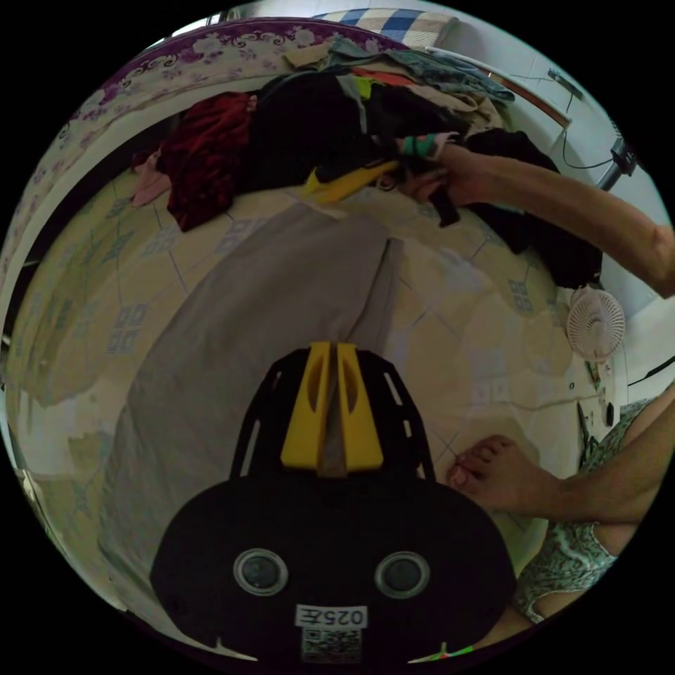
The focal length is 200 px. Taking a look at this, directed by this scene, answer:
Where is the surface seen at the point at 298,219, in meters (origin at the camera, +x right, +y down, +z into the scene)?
(-0.060, -0.171, 0.235)

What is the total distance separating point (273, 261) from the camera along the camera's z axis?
0.658 ft

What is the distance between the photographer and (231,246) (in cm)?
22.7

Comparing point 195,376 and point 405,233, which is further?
point 405,233

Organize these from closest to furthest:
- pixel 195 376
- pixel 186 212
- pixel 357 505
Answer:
pixel 357 505 < pixel 195 376 < pixel 186 212

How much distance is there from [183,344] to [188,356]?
17 millimetres

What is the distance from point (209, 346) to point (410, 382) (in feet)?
0.678

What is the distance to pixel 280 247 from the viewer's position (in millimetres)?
211

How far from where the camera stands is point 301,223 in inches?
9.11

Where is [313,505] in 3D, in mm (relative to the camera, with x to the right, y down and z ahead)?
(-8, 44, 43)

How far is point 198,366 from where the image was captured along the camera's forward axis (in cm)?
16.2

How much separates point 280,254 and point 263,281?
41mm

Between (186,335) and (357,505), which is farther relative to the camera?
(186,335)

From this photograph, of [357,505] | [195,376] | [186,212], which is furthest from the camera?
[186,212]

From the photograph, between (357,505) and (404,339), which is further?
(404,339)

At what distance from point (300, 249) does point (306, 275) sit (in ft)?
0.114

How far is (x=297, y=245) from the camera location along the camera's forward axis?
213 millimetres

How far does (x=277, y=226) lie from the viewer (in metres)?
0.228

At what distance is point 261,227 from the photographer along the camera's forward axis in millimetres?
228

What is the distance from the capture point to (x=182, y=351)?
0.164m

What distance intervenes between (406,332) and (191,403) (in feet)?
0.782

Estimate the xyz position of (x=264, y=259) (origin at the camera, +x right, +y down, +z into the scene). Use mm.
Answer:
(-90, -97, 203)

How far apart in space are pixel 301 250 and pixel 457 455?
0.957 ft
